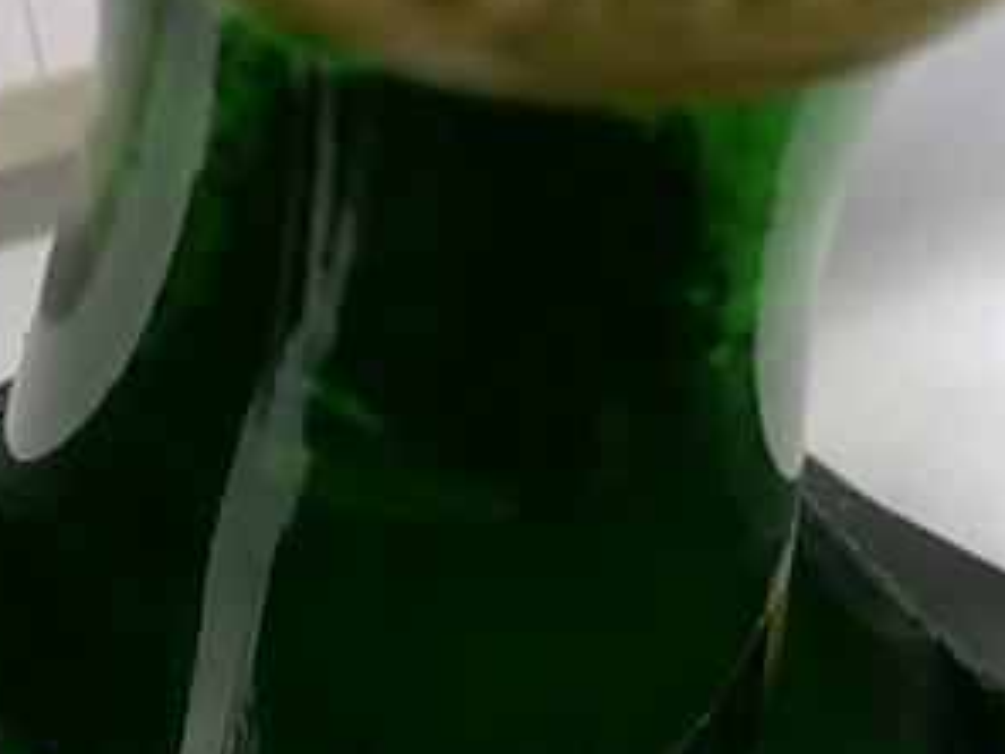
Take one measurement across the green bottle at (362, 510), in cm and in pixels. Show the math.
Physical size ≈ 5.7 cm
Edge pixels: (7, 438), (779, 596)
Size in pixels = sqrt((779 - 7)^2 + (596 - 438)^2) = 788 px
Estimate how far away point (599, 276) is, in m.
0.069
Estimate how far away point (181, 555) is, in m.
0.083
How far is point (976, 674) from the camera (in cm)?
7.3
